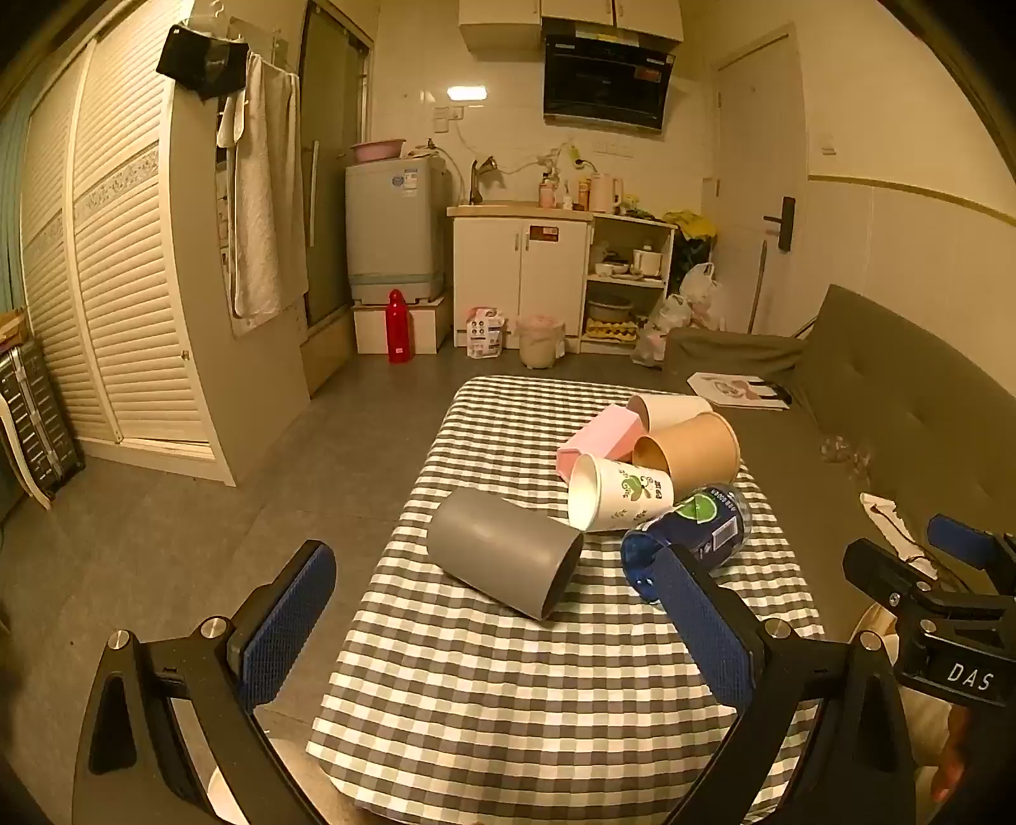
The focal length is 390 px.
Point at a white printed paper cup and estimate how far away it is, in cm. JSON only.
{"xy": [618, 494], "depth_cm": 30.3}
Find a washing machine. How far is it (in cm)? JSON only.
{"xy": [393, 229], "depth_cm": 172.2}
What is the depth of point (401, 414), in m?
1.535
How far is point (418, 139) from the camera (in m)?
1.854
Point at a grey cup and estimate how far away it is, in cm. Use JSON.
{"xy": [502, 551], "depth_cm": 24.7}
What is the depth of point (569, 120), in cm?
173.7
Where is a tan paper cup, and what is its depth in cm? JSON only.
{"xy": [689, 450], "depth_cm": 33.5}
